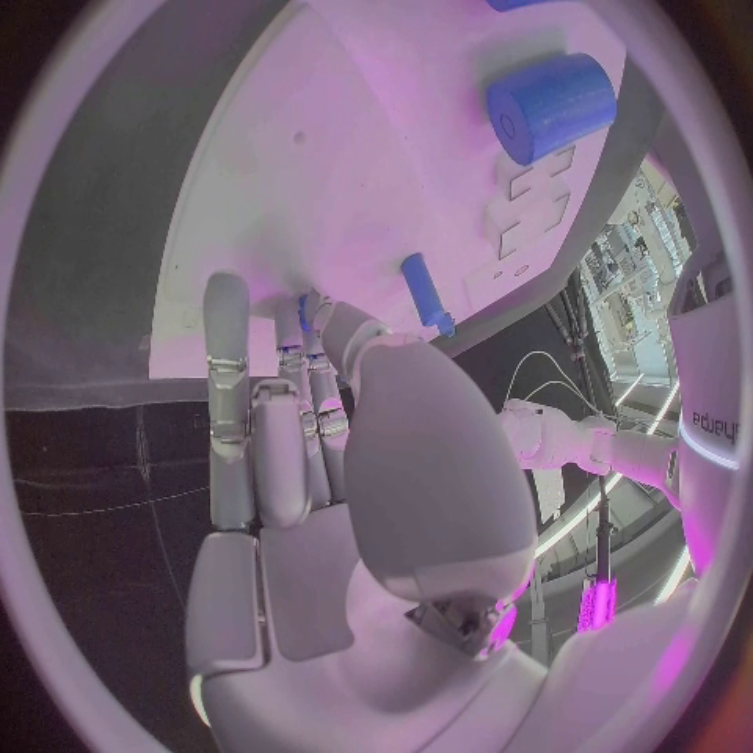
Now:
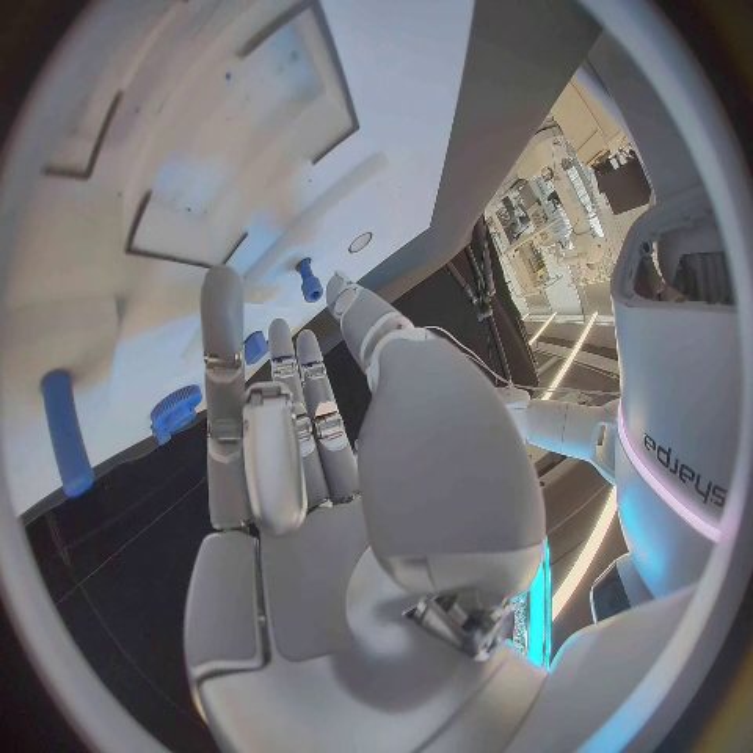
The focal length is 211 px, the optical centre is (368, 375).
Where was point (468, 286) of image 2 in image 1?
[563, 327]
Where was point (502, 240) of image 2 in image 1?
[592, 289]
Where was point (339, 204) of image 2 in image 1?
[526, 246]
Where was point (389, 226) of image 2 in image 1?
[533, 264]
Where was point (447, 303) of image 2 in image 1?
[545, 341]
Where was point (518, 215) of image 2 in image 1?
[606, 262]
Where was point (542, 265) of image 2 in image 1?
[630, 318]
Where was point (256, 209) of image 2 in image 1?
[522, 241]
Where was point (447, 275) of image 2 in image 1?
[546, 314]
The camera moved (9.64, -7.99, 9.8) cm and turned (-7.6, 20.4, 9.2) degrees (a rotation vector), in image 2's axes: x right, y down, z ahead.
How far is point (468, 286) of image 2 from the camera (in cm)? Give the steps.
Match in image 1: (563, 327)
Lens distortion: too large to triangulate
Depth ≈ 62.8 cm
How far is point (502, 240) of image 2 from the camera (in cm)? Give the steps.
Match in image 1: (592, 289)
Lens distortion: too large to triangulate
Depth ≈ 253.3 cm
